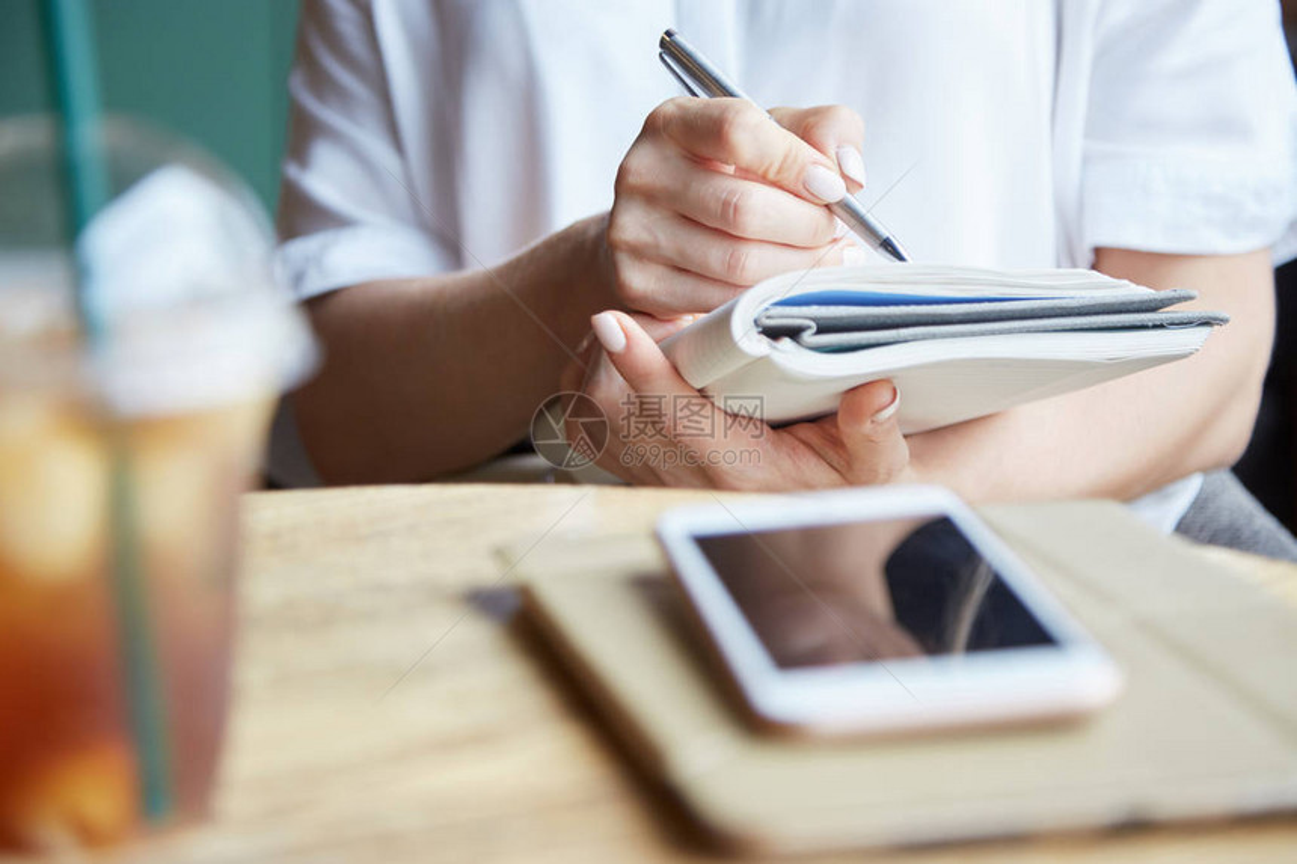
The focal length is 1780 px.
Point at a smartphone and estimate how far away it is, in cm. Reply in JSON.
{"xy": [879, 612], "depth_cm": 39.6}
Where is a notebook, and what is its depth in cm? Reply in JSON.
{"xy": [934, 337], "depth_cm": 54.9}
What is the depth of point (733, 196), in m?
0.65
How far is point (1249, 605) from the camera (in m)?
0.41
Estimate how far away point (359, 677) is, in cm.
40.1
